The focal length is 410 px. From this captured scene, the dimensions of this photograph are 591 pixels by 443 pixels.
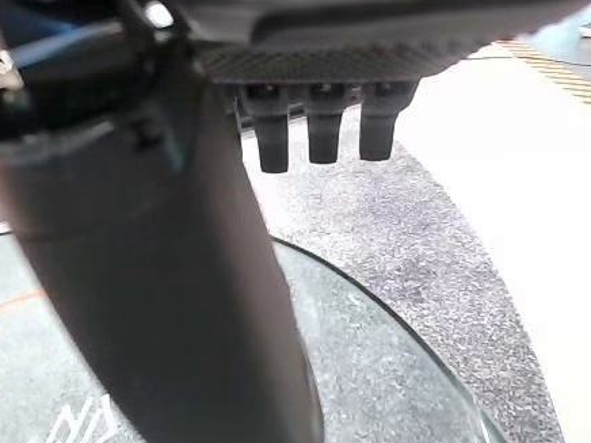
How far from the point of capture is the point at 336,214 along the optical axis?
0.744 metres

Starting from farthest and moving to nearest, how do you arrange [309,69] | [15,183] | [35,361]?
[35,361], [309,69], [15,183]

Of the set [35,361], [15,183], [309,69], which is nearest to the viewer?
[15,183]

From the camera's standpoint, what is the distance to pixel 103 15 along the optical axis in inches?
1.79

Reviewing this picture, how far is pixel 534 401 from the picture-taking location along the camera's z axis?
1.334 ft

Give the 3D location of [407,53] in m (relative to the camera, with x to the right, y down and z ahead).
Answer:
(0.017, -0.025, 0.060)

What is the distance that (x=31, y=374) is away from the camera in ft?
0.538

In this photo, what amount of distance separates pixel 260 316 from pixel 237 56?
1.53 inches

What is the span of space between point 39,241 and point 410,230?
25.57 inches

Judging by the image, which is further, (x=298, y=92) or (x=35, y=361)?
(x=35, y=361)

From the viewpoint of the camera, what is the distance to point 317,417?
3.17 inches

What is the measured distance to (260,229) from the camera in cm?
6.4

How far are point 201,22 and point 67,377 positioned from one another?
6.41 inches

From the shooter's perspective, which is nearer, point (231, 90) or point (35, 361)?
point (231, 90)

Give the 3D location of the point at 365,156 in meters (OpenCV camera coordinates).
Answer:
(0.021, -0.020, 0.121)

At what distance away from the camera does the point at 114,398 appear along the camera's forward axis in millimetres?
59

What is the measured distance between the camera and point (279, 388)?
0.067m

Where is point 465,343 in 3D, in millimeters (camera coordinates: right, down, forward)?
(193, 137, 474)

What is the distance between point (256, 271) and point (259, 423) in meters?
0.025

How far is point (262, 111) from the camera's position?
8.8 centimetres

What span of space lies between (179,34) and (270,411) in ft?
0.191

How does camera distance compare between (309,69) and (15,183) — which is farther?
(309,69)

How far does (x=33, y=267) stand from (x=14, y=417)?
5.44 inches
